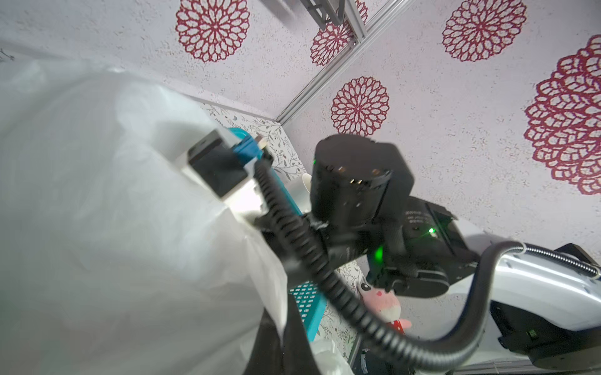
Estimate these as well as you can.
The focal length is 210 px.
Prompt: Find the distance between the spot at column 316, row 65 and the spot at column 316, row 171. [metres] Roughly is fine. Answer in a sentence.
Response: The distance of the spot at column 316, row 65 from the spot at column 316, row 171 is about 0.76 m.

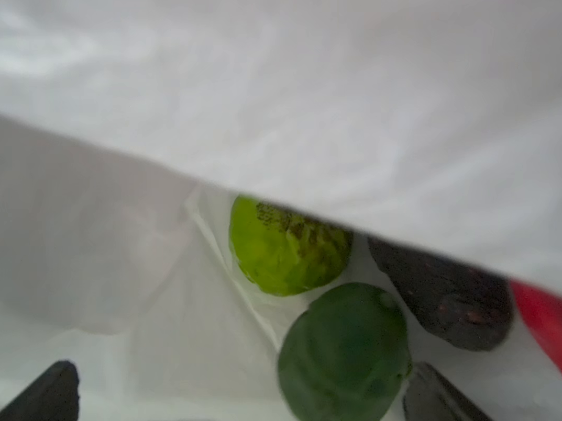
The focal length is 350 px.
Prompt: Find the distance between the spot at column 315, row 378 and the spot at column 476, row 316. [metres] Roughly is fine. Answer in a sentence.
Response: The distance of the spot at column 315, row 378 from the spot at column 476, row 316 is about 0.08 m.

